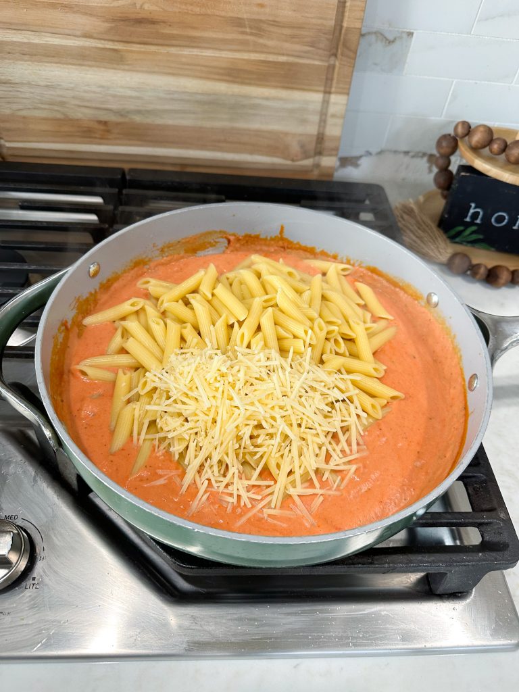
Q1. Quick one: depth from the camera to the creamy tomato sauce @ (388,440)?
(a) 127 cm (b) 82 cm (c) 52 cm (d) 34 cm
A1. c

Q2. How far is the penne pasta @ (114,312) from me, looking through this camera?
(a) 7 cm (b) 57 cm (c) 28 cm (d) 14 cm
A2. b

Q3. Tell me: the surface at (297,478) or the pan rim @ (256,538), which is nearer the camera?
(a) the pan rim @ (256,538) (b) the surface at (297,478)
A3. a

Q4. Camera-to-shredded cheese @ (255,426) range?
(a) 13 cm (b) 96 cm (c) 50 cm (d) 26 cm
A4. c

